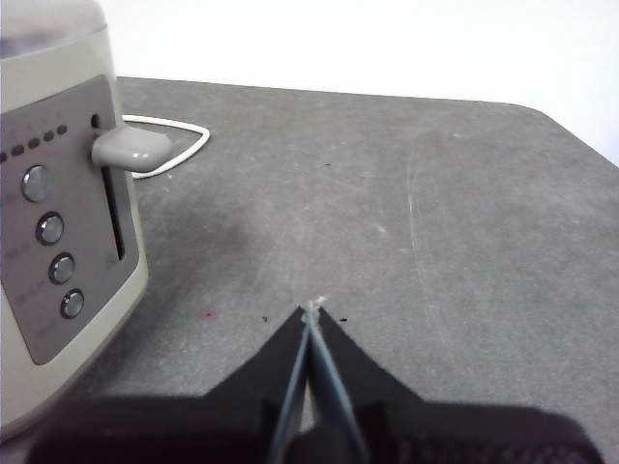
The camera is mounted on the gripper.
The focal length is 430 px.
How far left/right must the TCP travel to sit in line with the toaster seen at (x=73, y=258)?
a: 4.2 inches to the right
b: 4.2 inches to the left
-> b
Relative move from jaws to the grey lever button seen at (x=130, y=149)?
a: 3.2 inches to the left, 1.5 inches down and 2.9 inches forward
b: 3.2 inches to the right, 1.5 inches down and 2.9 inches forward
c: 3.2 inches to the left, 1.5 inches up and 2.9 inches forward
d: 3.2 inches to the right, 1.5 inches up and 2.9 inches forward
-> c
What's the approach distance from the fingertips to the toaster seen at (x=73, y=258)?
a: 2.4 inches
b: 1.1 inches
-> a
